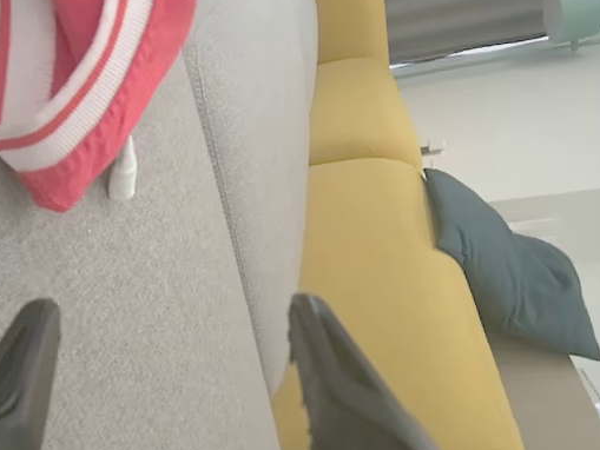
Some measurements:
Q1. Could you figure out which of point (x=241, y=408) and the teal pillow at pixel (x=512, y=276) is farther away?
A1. teal pillow at pixel (x=512, y=276)

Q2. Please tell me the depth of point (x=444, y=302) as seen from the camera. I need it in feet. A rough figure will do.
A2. 4

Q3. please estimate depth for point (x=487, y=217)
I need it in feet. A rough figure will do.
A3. 5

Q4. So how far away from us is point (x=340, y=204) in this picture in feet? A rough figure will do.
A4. 5

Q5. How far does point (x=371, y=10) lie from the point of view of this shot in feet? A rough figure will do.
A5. 9

